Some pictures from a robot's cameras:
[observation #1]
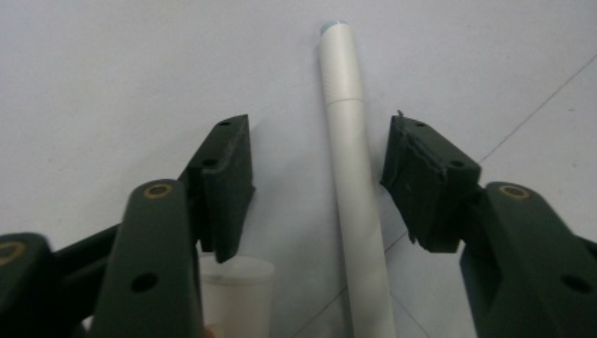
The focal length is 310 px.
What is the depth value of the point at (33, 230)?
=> ~4.0 inches
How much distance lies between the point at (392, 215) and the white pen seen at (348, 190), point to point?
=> ~0.8 inches
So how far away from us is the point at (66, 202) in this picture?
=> ~4.0 inches
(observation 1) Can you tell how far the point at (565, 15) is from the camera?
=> ~4.5 inches
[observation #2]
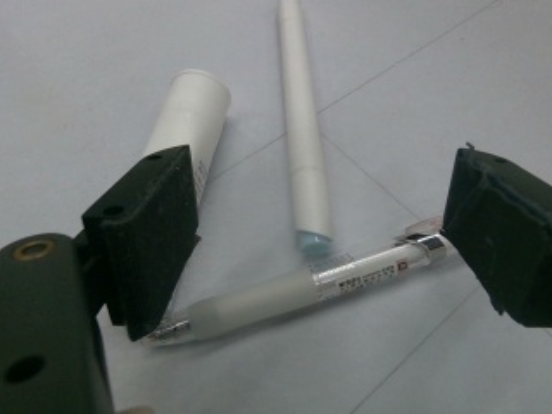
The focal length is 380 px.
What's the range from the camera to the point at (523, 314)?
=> ~3.0 inches
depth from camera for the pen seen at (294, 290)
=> ~4.5 inches
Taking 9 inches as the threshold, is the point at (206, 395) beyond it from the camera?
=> no
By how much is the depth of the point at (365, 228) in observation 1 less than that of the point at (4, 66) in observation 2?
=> 3.9 inches
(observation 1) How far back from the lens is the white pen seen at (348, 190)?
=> ~3.9 inches
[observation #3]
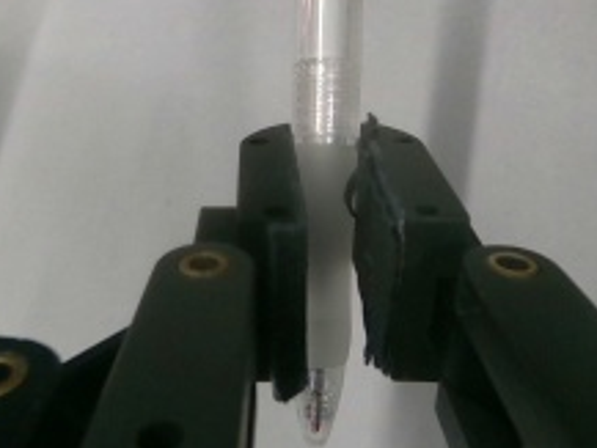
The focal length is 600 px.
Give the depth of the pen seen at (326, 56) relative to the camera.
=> ~3.7 inches
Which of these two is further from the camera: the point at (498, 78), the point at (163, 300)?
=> the point at (498, 78)
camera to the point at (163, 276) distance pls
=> ~3.0 inches
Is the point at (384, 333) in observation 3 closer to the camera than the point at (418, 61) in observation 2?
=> yes
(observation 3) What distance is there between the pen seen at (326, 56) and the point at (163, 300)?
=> ~1.9 inches
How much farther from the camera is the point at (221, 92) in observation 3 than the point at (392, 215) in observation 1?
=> 3.7 inches
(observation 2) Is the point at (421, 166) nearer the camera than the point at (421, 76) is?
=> yes
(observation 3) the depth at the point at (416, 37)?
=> ~7.5 inches
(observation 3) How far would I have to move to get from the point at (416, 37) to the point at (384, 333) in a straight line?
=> ~5.1 inches
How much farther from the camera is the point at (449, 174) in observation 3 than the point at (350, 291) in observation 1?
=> 3.0 inches
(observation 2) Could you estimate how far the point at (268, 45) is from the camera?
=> ~7.4 inches
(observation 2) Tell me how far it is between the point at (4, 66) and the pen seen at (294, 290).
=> ~7.5 inches
